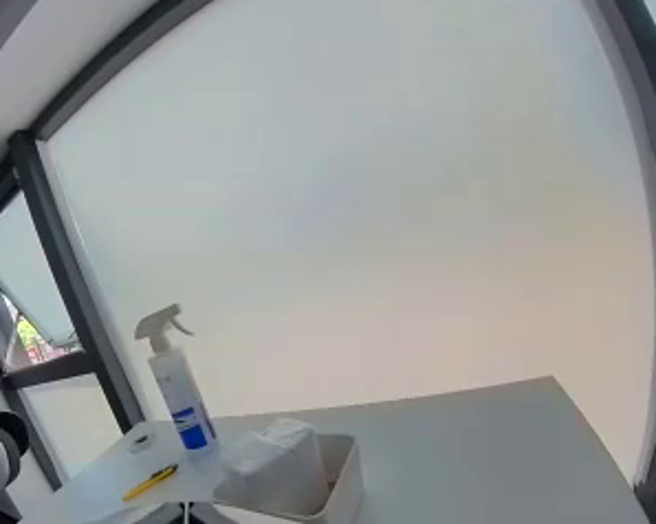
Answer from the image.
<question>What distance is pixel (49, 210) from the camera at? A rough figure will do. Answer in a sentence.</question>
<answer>Pixel (49, 210) sits 87 cm from the camera.</answer>
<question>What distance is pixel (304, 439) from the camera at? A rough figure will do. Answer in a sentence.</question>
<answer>Pixel (304, 439) sits 29 cm from the camera.</answer>
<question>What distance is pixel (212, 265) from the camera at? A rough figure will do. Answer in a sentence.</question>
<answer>Pixel (212, 265) sits 89 cm from the camera.</answer>
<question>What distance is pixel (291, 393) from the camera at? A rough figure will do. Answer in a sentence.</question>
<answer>Pixel (291, 393) sits 91 cm from the camera.</answer>
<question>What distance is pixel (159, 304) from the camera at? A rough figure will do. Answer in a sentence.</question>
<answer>Pixel (159, 304) sits 94 cm from the camera.</answer>
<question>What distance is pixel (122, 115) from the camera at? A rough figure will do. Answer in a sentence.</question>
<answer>Pixel (122, 115) sits 87 cm from the camera.</answer>
